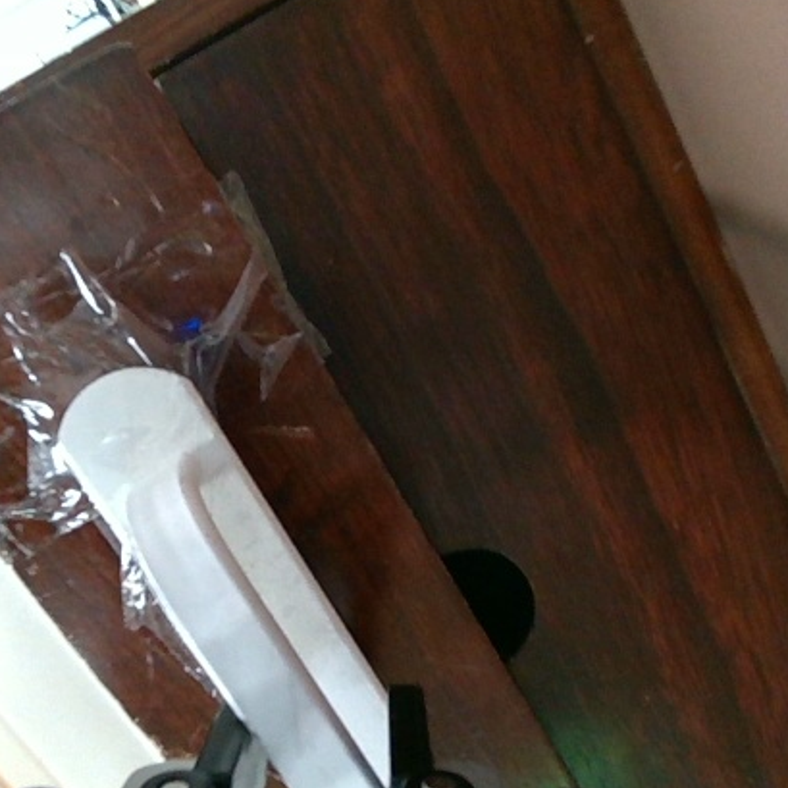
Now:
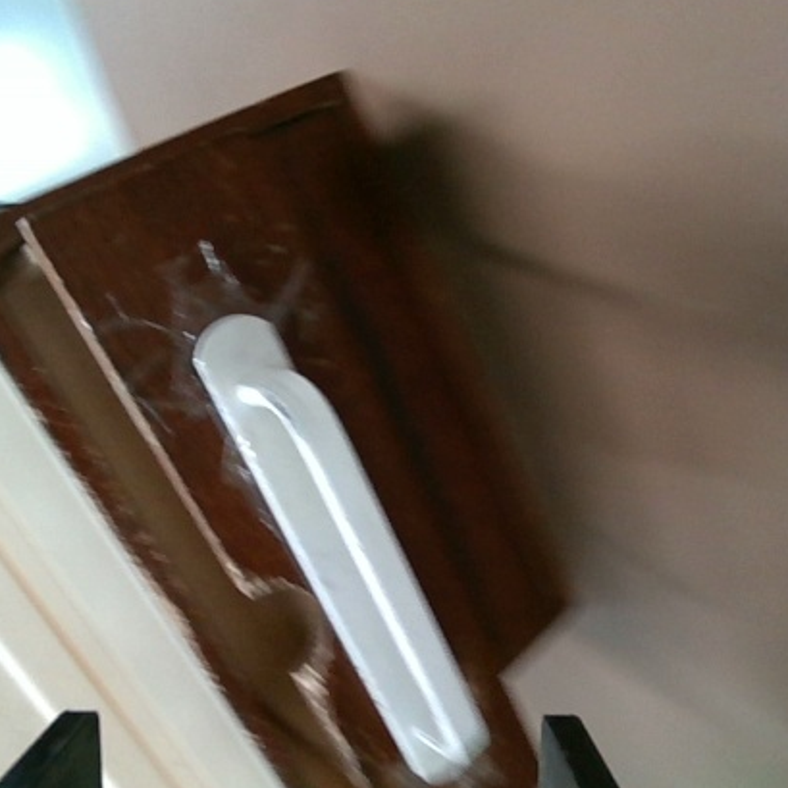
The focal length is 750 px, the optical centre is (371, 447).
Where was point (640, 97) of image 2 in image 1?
out of view
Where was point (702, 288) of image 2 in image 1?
out of view
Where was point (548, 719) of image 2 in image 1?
on the gripper
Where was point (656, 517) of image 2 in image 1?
out of view
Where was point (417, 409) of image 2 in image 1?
[693, 502]
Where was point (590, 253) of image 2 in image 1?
out of view
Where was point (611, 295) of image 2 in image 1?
out of view
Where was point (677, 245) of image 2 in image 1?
out of view
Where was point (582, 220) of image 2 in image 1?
out of view
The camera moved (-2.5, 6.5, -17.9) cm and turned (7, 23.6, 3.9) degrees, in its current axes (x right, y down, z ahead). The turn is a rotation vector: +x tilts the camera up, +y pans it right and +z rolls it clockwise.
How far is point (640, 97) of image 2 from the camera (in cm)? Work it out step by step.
Same point in image 1: out of view, so can't triangulate
Depth by eye ~ 26.4 cm
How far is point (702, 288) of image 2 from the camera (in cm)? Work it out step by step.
Same point in image 1: out of view, so can't triangulate
Depth by eye ~ 29.0 cm
